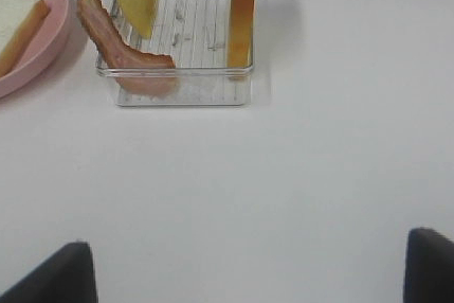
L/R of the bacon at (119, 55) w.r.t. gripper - left
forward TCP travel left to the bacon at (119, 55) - 34.6 cm
